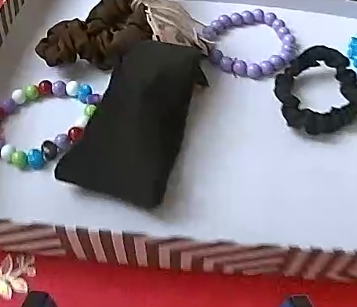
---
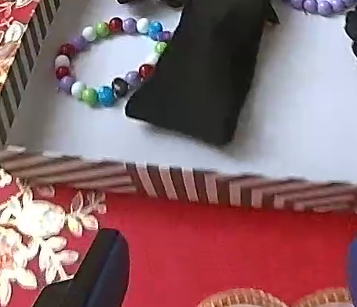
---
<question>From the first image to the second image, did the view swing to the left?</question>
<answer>yes</answer>
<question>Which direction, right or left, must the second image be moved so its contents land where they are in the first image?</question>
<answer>left</answer>
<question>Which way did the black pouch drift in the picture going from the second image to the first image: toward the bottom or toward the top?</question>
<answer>toward the bottom</answer>
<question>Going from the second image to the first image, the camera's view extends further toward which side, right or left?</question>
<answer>right</answer>
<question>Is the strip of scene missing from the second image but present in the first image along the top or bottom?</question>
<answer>top</answer>
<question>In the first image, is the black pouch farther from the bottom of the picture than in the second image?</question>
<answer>no</answer>
